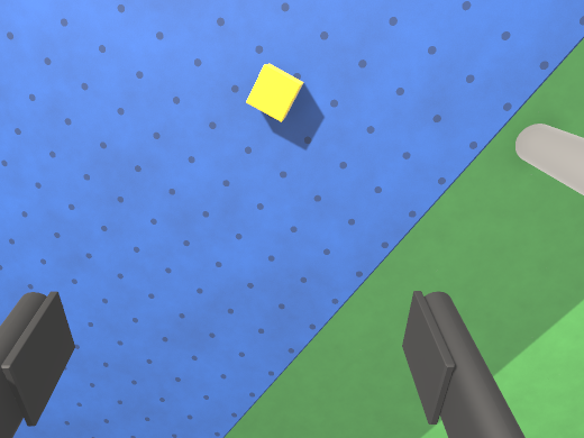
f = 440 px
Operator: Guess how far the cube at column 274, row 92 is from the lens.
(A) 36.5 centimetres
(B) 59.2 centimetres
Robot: A
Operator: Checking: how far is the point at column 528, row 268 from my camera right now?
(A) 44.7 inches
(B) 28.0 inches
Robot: A
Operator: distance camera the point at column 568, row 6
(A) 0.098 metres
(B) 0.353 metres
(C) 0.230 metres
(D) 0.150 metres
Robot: B
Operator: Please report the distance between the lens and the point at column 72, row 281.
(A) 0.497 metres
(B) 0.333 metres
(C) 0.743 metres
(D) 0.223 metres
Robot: A
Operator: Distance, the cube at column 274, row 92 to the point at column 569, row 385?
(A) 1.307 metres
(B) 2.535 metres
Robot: A
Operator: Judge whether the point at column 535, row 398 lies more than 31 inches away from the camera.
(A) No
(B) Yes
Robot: B
